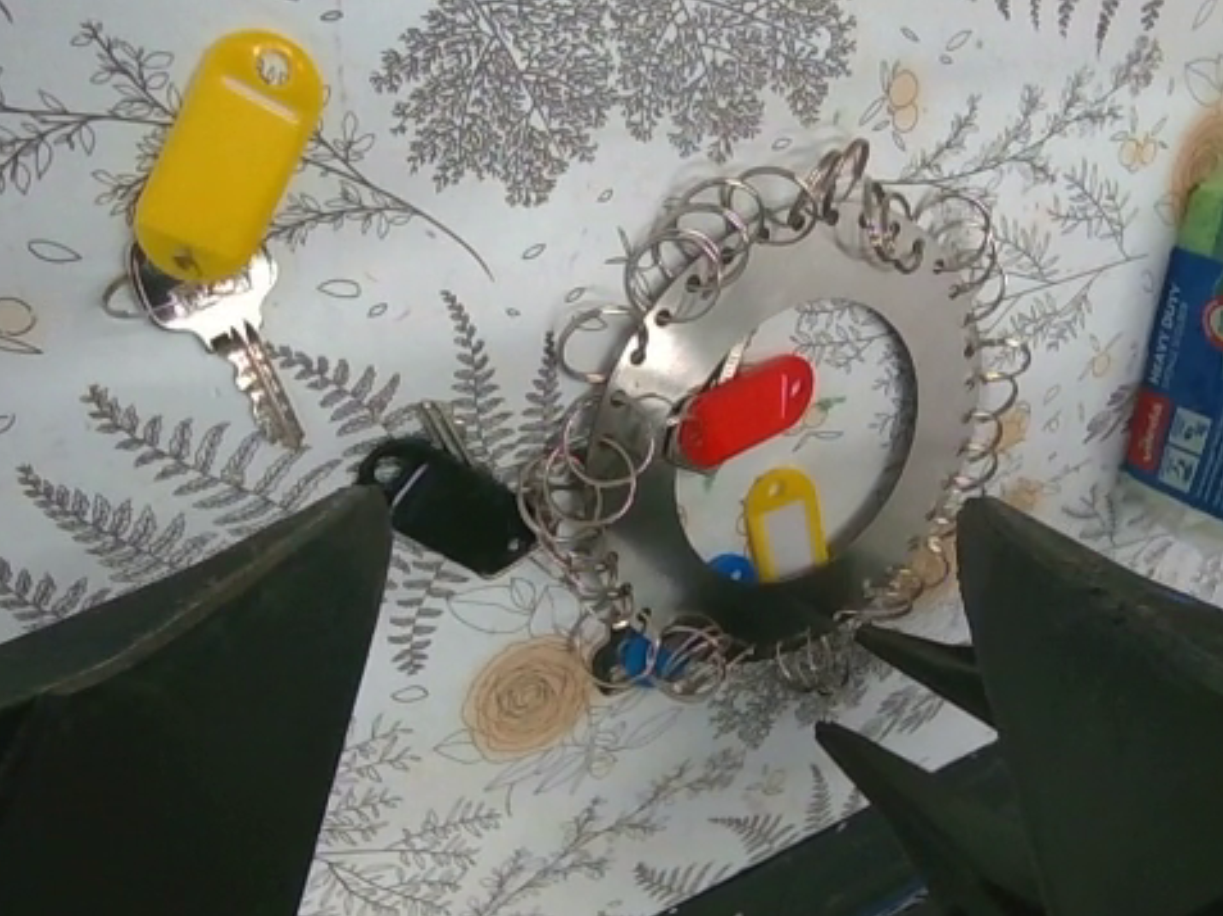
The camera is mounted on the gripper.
Starting your eye at the red key seen at <744, 409> in the image and moving it to the yellow key seen at <224, 157>, does your gaze move left or right?
Left.
If the photo were flipped upside down, which of the yellow key seen at <224, 157> or the black key seen at <447, 501> would end up nearer the top edge?
The black key.
If a push sent the blue key seen at <639, 660> sliding toward the yellow key seen at <224, 157>, which direction would it head from the camera's viewpoint, right or left?
Left.
